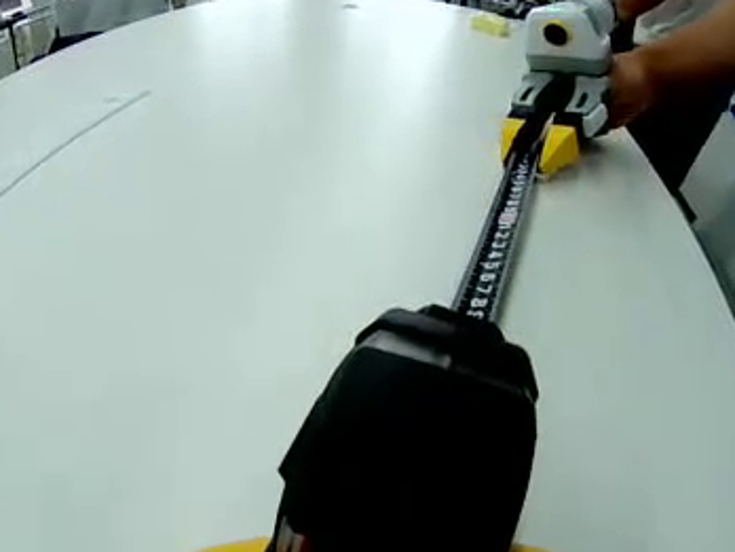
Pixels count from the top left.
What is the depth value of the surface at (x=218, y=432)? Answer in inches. 6.0 in
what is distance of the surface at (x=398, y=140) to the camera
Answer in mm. 357 mm
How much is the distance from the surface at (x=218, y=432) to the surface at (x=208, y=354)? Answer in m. 0.038 m
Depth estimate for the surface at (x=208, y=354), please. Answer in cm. 17.8 cm
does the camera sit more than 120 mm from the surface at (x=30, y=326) yes
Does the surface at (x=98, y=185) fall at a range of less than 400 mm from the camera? yes
